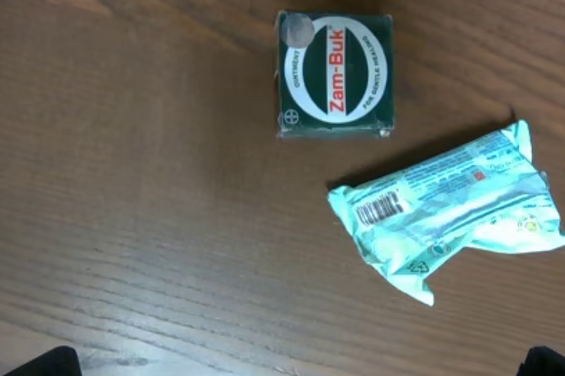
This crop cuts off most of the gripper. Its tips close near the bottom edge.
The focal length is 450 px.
sideways offset of the crumpled teal packet located at (449, 212) from fingertips	Right: 80 millimeters.
the green Zam-Buk box located at (333, 77) left or right of hand	Right.
